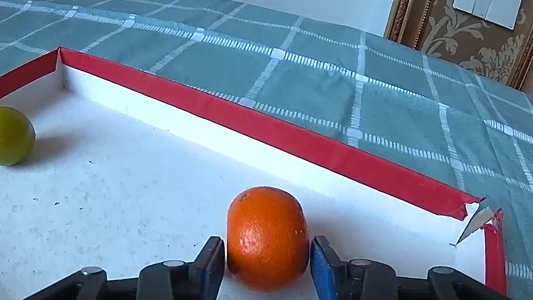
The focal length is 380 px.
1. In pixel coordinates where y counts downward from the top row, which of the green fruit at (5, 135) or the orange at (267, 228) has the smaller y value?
the green fruit
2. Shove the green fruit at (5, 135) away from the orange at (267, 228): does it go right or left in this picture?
left
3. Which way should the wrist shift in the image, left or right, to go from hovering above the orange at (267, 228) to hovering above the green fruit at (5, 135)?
left
